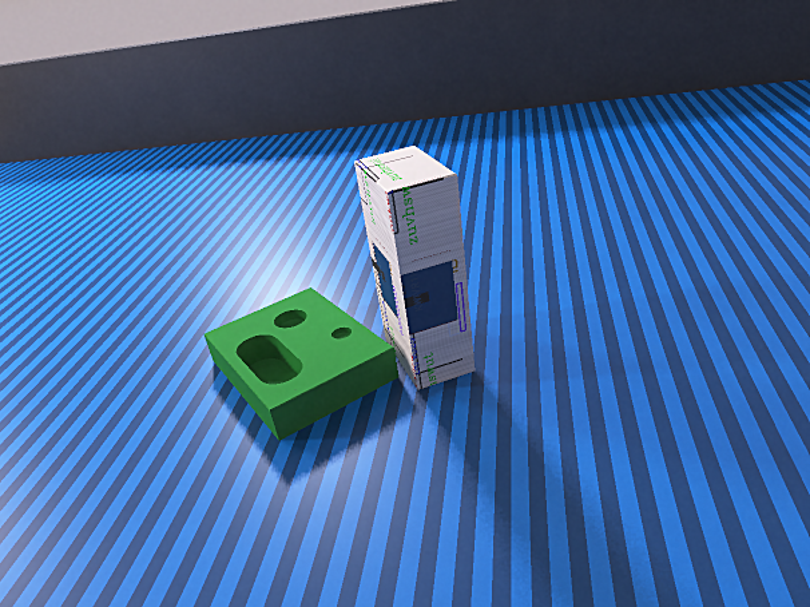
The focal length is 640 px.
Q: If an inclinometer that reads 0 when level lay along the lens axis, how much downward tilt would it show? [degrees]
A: 31°
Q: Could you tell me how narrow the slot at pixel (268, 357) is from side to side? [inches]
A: 1.1 inches
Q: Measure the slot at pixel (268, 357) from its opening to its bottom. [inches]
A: 0.8 inches
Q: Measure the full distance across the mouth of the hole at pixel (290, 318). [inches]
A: 0.9 inches
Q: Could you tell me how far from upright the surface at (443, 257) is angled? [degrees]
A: 0°
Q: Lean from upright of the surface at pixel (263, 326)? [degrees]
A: 90°
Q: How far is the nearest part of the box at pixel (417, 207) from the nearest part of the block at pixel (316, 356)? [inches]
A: 0.2 inches
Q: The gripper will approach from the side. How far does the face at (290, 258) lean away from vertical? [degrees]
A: 90°
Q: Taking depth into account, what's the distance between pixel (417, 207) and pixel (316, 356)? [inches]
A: 4.7 inches
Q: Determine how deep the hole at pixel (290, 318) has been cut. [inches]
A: 0.3 inches
